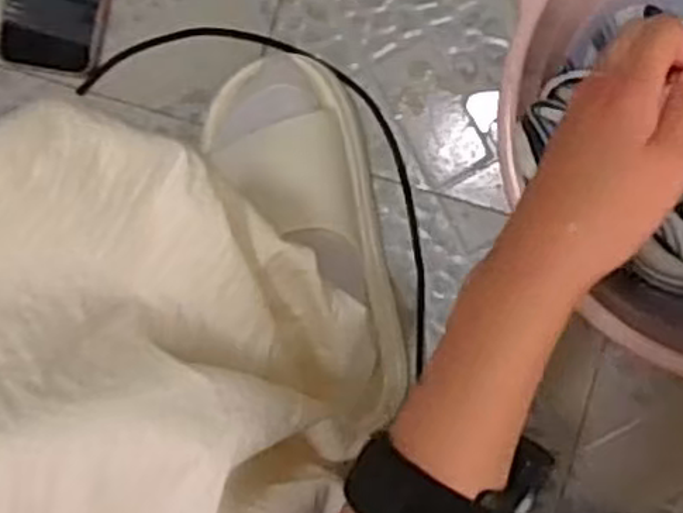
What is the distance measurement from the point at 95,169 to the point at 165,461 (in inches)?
4.43

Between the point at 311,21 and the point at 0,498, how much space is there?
0.45 meters

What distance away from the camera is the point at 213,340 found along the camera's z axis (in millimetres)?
434

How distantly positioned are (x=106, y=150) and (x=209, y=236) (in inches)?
2.71

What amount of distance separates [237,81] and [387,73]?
10.6 centimetres

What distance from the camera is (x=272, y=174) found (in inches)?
23.83

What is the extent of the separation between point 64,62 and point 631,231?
0.48 metres

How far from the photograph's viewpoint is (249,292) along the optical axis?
17.39 inches

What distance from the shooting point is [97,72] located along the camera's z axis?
0.70 metres

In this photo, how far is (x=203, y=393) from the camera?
0.36 m

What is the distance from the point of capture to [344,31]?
0.67 metres

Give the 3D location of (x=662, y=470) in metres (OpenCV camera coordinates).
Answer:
(0.227, 0.150, 0.632)

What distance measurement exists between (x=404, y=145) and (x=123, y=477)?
386 mm

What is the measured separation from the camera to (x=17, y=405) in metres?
0.32

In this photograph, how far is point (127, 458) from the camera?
33.0cm

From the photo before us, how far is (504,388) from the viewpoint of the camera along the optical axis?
13.95 inches

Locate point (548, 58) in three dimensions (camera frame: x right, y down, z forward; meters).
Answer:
(0.134, -0.128, 0.569)

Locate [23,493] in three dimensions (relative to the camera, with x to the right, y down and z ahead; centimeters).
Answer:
(-9.2, 7.0, 30.7)
